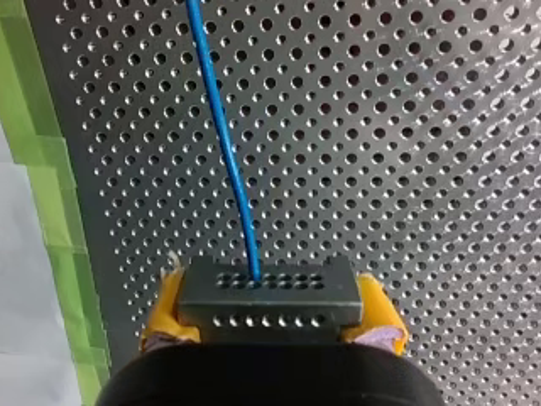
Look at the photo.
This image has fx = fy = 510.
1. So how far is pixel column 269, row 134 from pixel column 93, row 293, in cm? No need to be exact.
about 24 centimeters
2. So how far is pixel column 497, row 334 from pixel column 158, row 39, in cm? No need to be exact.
about 38 centimeters
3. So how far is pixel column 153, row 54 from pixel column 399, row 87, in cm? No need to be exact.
about 18 centimeters
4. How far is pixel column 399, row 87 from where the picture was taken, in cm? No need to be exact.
about 37 centimeters
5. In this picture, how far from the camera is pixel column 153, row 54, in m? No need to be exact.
about 0.38 meters
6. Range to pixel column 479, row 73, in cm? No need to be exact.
about 36 centimeters
